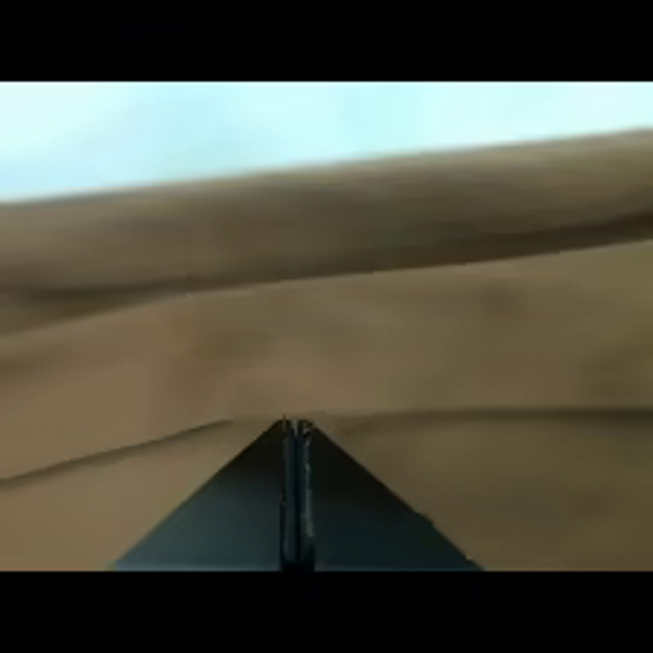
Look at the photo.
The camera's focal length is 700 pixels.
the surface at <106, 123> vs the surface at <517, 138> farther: The surface at <517, 138>
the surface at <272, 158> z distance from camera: 26 cm
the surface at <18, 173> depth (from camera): 22 cm
